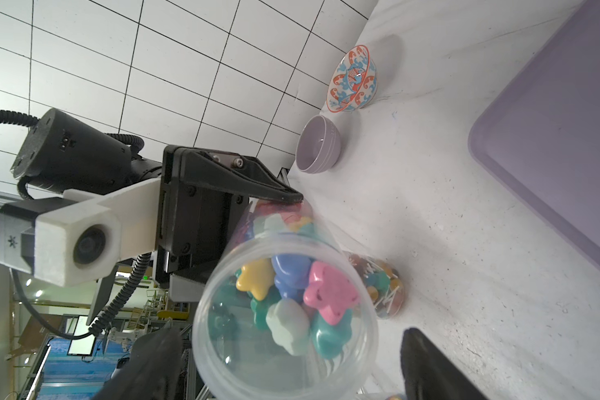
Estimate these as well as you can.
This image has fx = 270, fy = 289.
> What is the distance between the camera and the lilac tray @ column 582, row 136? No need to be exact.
Somewhere near 0.24 metres.
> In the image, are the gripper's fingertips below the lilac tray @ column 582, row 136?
Yes.
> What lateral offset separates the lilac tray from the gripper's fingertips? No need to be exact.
My estimate is 0.25 metres to the right.
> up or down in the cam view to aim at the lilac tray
Looks like up.
